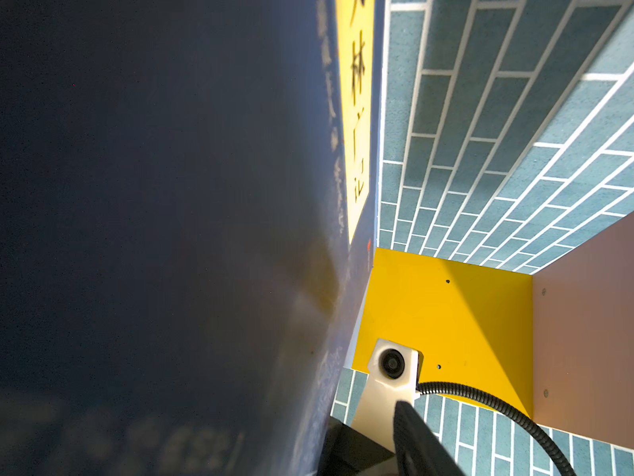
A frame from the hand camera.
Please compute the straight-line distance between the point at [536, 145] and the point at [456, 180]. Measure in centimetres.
11.8
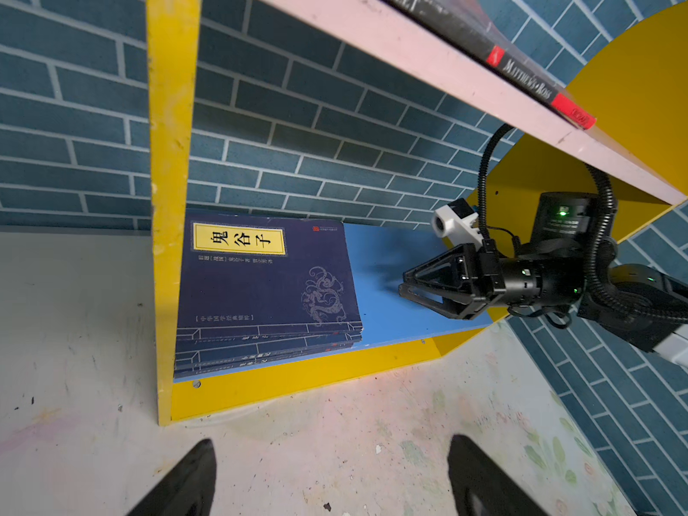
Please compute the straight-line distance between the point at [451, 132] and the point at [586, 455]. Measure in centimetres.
70.7
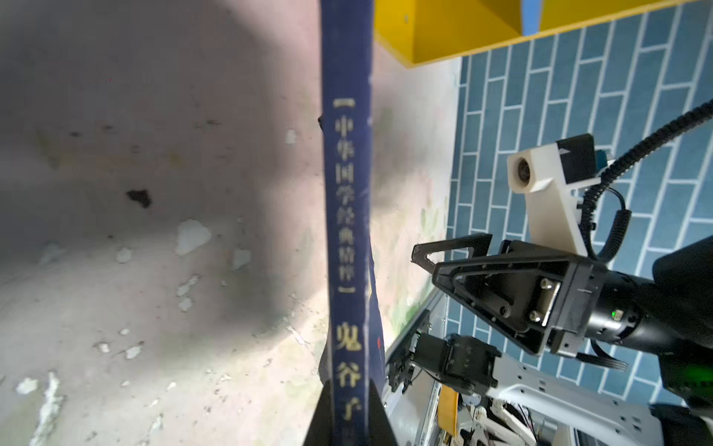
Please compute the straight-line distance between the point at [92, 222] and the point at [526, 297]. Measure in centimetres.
24.2
